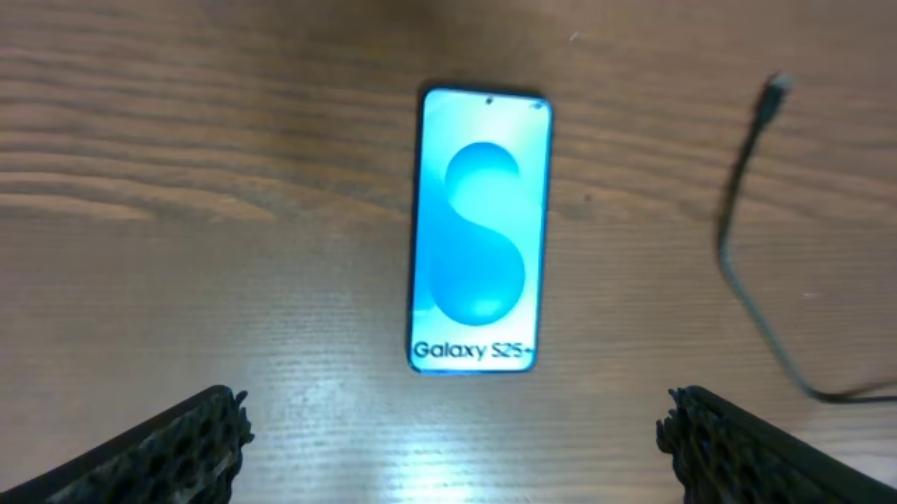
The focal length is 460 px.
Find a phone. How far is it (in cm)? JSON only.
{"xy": [484, 128], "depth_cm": 24.9}
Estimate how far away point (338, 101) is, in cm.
24.2
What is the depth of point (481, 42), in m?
0.254
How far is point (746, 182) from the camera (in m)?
0.293
